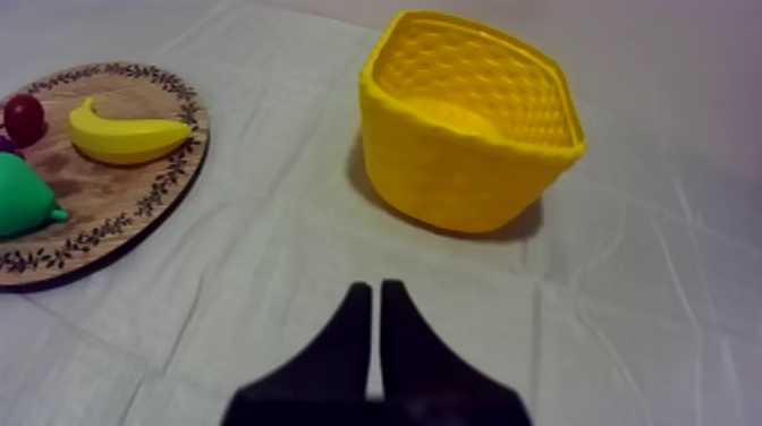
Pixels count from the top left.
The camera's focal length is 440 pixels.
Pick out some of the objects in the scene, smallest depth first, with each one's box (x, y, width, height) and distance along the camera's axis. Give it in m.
green toy pear: [0, 152, 69, 86], 0.246 m
round wooden board: [0, 62, 209, 229], 0.292 m
red toy cherry: [3, 95, 45, 53], 0.305 m
yellow toy banana: [69, 97, 123, 68], 0.305 m
yellow basket: [361, 11, 224, 221], 0.469 m

